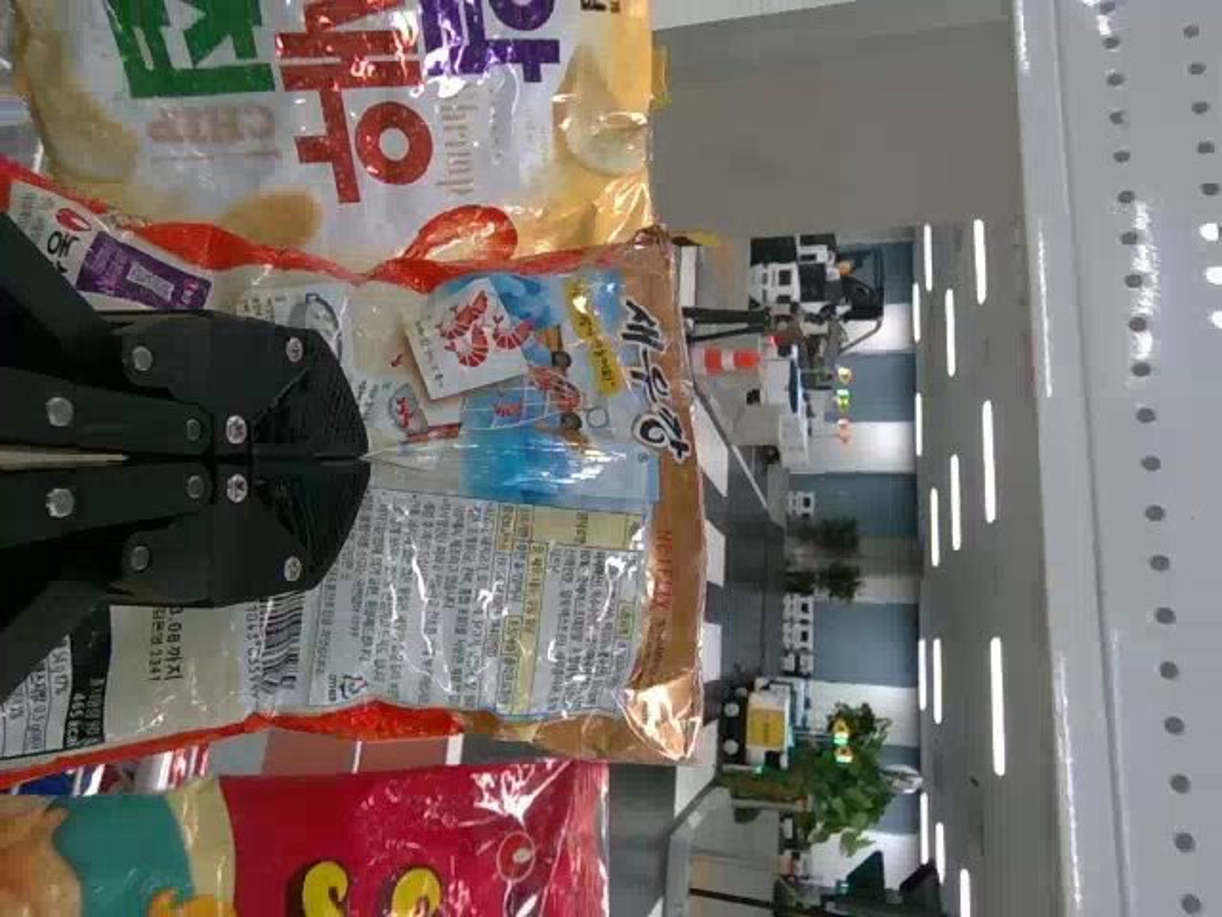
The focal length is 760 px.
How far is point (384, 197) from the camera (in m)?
0.289
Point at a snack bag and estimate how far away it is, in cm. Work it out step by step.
Pixel: (316, 125)
Edges: (42, 134), (648, 134)
Span in the image = 648 - 42 = 606 px
True span ~ 22.2 cm
Distance = focal length * true span / span in the image = 760 * 22.2 / 606 = 27.8 cm
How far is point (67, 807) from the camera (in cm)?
23.8
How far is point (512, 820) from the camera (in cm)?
26.1
